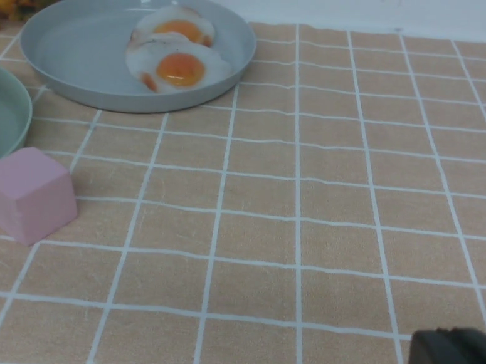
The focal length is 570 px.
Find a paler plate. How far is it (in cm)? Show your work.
Pixel: (74, 38)
Opposite edges: (24, 56), (253, 56)
Size in pixels = 253 - 24 = 229 px
Actual size ≈ 17.9 cm
Distance from the camera = focal length * actual size / size in pixels = 570 * 17.9 / 229 = 44.6 cm
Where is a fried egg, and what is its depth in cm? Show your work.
Pixel: (174, 19)
Opposite edges: (139, 21), (214, 27)
Size in pixels = sqrt((214 - 139)^2 + (27 - 21)^2) = 75 px
Actual size ≈ 6.7 cm
Distance from the camera = focal length * actual size / size in pixels = 570 * 6.7 / 75 = 50.9 cm
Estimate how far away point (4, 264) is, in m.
0.302
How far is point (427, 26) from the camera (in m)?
0.531
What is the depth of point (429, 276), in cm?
31.4
